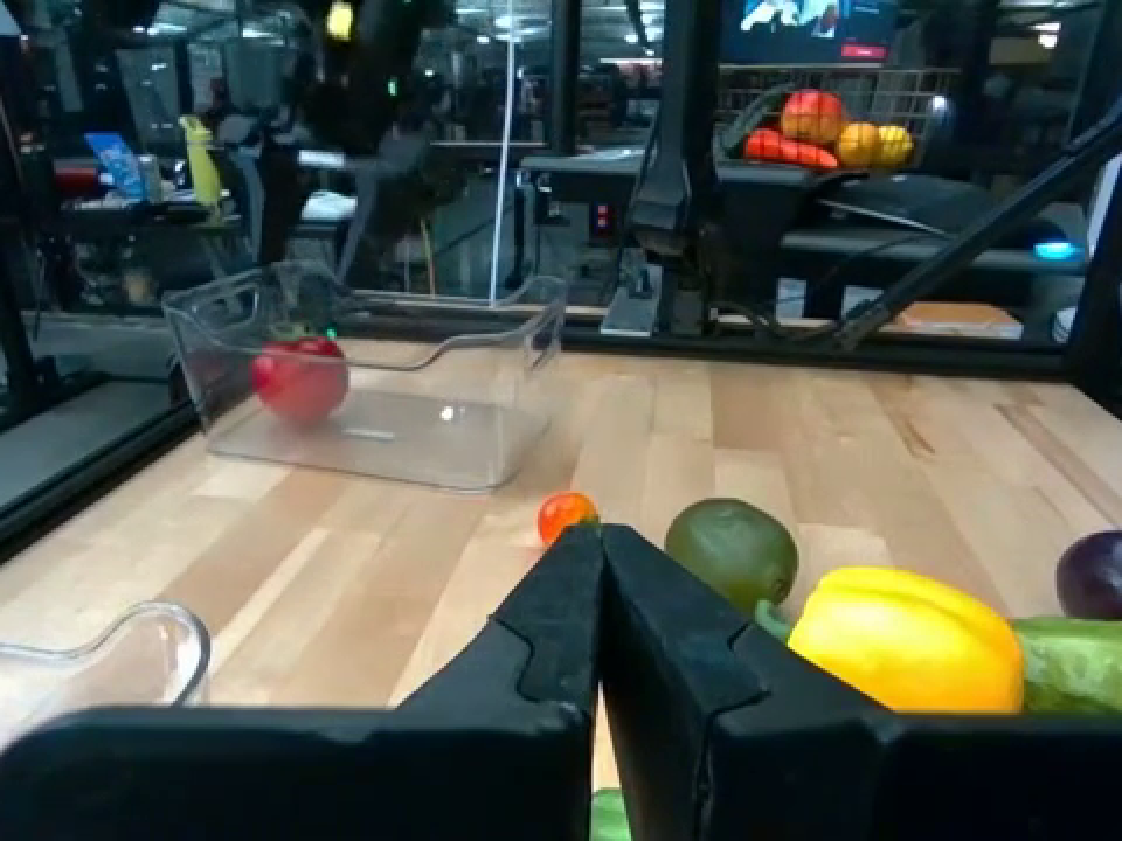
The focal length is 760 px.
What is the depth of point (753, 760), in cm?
5.3
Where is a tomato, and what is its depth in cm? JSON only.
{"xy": [298, 386], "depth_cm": 49.4}
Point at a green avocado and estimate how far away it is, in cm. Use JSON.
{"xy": [728, 540], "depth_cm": 36.4}
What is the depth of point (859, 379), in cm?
69.6
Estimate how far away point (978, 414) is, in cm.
62.1
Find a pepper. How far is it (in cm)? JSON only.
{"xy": [894, 631], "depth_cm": 26.0}
